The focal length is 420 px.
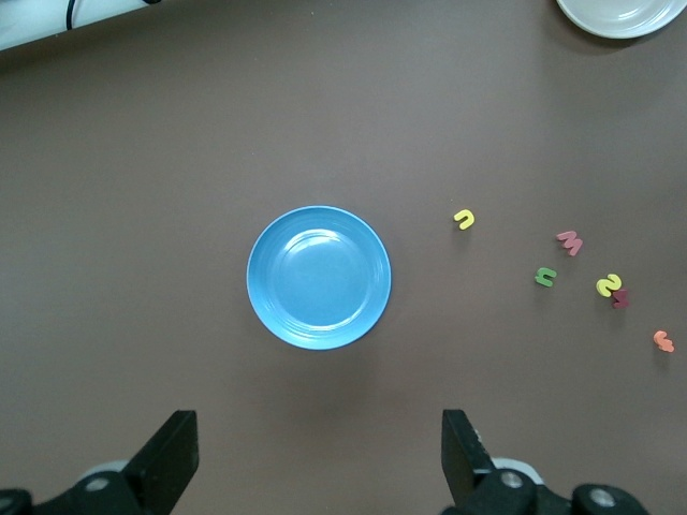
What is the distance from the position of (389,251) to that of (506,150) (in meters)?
0.216

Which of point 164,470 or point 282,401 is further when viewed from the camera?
point 282,401

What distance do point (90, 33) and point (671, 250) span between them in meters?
0.877

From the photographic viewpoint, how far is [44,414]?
608mm

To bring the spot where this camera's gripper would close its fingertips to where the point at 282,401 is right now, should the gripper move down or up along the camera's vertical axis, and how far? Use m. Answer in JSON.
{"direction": "down", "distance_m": 0.140}

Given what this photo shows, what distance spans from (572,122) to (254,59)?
1.489 feet

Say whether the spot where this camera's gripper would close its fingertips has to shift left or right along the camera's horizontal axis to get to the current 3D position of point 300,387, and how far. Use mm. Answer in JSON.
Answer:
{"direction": "left", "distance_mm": 57}

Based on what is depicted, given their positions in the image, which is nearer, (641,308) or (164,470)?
(164,470)

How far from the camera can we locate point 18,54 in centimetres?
58.6

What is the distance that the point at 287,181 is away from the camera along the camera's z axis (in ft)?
1.926

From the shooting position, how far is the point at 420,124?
58.1cm

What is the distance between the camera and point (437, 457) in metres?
0.601

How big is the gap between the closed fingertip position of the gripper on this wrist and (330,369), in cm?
44.4

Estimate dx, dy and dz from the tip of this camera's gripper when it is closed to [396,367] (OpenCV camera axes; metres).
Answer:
(0.082, 0.089, 0.432)

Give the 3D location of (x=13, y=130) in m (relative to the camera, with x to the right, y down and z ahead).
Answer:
(-0.477, -0.189, 0.590)

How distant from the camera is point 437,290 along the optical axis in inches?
23.27

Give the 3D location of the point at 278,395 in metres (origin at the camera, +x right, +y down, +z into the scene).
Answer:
(-0.099, 0.193, 0.601)

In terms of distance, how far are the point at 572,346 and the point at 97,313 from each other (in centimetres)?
68.8

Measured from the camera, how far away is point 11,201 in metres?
0.594

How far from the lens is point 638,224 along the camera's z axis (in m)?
0.583

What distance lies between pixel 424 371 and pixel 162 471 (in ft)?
1.678

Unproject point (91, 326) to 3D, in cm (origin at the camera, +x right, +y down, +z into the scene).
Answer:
(-37.1, 9.4, 60.1)

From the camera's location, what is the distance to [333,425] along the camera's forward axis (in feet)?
1.974

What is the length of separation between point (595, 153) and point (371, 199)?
320mm
